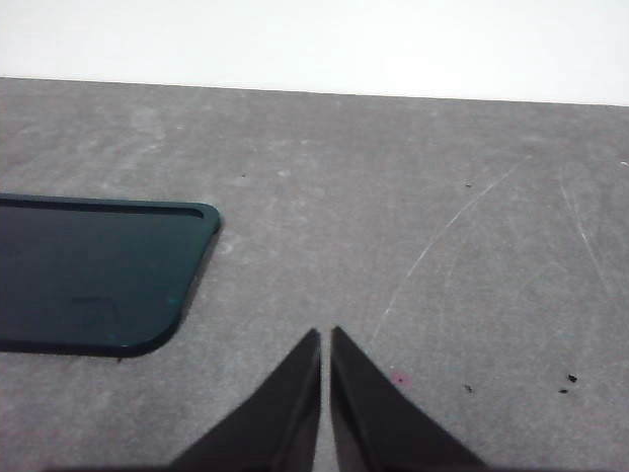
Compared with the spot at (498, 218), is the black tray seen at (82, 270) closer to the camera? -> yep
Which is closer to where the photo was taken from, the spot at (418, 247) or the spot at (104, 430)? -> the spot at (104, 430)
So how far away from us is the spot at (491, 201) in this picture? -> 426 mm
